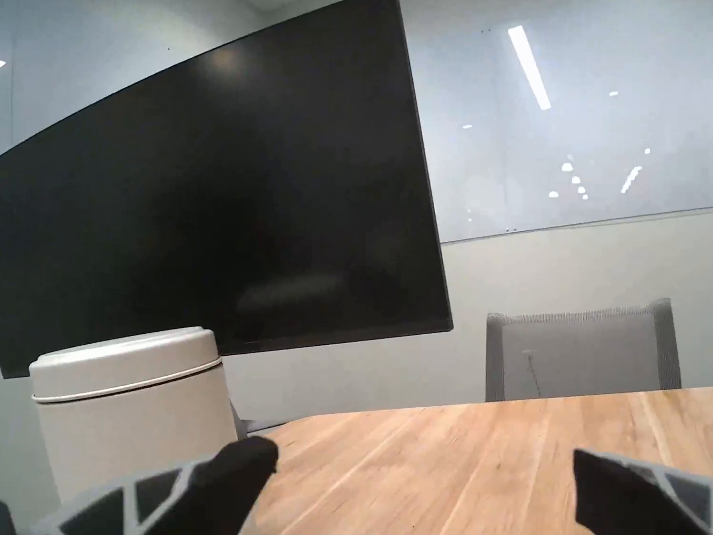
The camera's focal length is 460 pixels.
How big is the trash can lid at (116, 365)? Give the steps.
Actual span ≈ 15.1 cm
Endpoints: (33, 382), (216, 346)
Span in pixels = √((216 - 33)² + (382 - 346)²) = 187 px
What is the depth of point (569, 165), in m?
2.573
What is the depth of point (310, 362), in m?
3.375
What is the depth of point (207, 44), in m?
2.603
